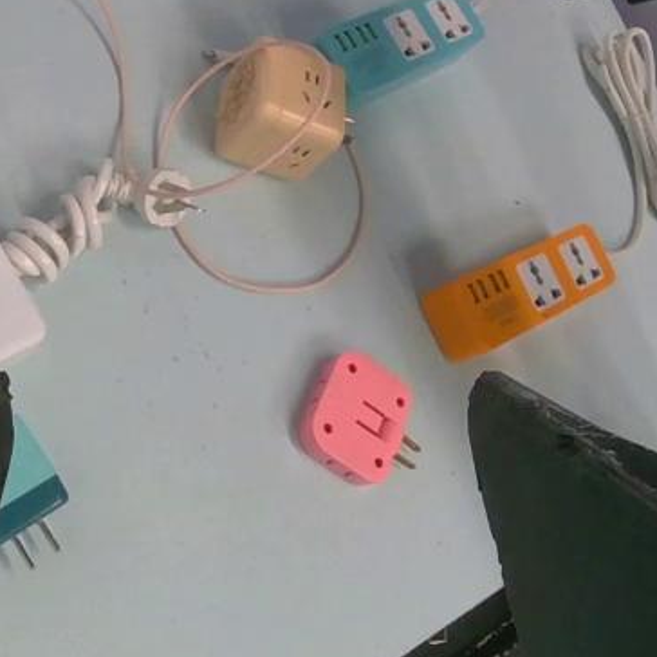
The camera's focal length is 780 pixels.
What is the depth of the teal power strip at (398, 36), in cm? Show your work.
Actual size ≈ 5.2 cm
Edges: (385, 8), (418, 78)
Size in the image = √((418 - 385)² + (78 - 8)²) = 77 px
Distance = focal length × actual size / size in the image = 780 × 5.2 / 77 = 52.7 cm
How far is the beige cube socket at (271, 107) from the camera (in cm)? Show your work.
Actual size ≈ 7.2 cm
Edges: (223, 96), (346, 126)
Size in the image = √((346 - 223)² + (126 - 96)²) = 127 px
Distance = focal length × actual size / size in the image = 780 × 7.2 / 127 = 44.2 cm
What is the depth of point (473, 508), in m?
0.465
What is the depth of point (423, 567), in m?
0.435
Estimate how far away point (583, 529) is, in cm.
9.9
